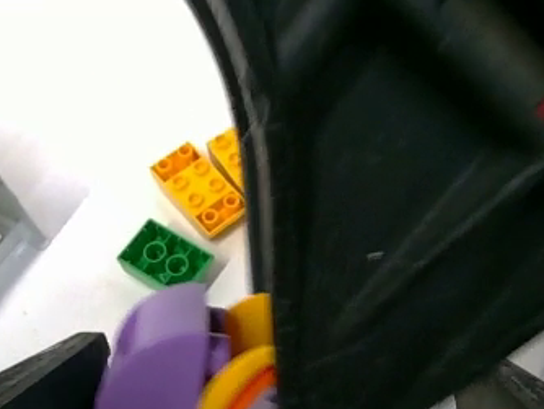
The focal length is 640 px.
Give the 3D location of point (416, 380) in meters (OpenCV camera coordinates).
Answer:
(0.025, 0.030, 0.106)

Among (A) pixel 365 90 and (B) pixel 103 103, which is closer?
(A) pixel 365 90

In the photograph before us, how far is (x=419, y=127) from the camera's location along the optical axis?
98 mm

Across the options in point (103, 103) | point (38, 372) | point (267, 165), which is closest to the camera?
point (267, 165)

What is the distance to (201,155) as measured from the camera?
0.412 metres

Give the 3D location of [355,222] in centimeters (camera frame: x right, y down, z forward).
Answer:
(1.3, 0.3, 10.1)

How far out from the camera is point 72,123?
452 mm

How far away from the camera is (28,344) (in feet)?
1.220

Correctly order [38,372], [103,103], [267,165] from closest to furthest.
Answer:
1. [267,165]
2. [38,372]
3. [103,103]

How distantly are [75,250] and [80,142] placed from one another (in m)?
0.081

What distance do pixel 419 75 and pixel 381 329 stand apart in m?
0.040

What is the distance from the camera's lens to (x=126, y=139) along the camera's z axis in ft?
1.453

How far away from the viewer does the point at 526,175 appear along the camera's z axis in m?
0.095

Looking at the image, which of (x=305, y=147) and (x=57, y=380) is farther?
(x=57, y=380)

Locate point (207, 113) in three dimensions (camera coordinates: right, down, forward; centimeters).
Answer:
(-4.3, -6.1, 45.1)

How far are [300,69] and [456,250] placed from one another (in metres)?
0.037

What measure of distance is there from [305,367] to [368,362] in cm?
1.1

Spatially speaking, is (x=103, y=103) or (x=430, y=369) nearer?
(x=430, y=369)

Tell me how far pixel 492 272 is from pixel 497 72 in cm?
3.2

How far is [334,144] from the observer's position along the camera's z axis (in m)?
0.098

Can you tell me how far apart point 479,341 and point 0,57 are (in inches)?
18.24

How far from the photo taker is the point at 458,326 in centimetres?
10.4

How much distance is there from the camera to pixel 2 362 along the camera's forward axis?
1.204 ft
